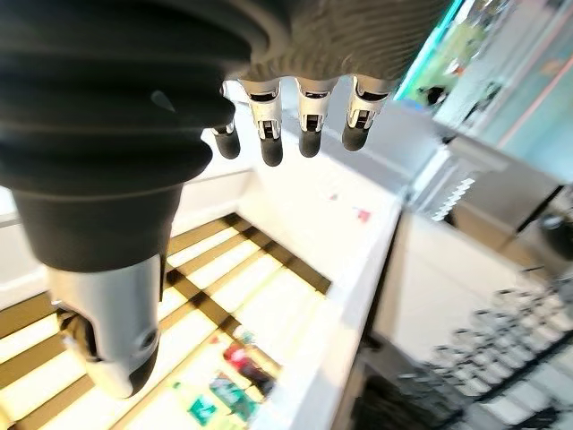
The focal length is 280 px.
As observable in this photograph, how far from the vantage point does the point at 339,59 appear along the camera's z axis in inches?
3.30

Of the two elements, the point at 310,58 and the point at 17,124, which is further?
the point at 310,58

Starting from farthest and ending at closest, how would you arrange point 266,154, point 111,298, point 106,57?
point 266,154
point 111,298
point 106,57

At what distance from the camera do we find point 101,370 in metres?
0.078

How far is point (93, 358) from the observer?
0.242 ft

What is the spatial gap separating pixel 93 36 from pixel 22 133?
19 mm

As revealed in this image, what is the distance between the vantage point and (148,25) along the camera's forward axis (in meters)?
0.044

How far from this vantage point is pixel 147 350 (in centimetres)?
8.4

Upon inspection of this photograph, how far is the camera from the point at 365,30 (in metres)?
0.073

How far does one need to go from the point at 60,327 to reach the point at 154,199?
1.64 inches

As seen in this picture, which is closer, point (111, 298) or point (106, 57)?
point (106, 57)

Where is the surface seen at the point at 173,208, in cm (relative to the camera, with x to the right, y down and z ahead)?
(-2.5, -0.5, 6.9)

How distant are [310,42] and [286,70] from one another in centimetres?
1.4

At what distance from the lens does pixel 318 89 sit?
0.399 feet

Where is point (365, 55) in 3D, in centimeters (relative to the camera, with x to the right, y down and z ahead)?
(2.7, -5.1, 8.2)

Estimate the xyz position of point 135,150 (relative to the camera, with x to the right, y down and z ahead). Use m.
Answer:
(-0.025, -0.015, 0.052)

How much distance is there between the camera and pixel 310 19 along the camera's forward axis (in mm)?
68

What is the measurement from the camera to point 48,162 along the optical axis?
4.6cm

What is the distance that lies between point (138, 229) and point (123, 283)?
1.4 cm

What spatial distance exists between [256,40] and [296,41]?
1.6 cm

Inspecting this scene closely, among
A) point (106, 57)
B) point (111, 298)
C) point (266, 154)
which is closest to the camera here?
point (106, 57)

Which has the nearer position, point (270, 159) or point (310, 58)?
point (310, 58)

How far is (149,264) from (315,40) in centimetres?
7.2
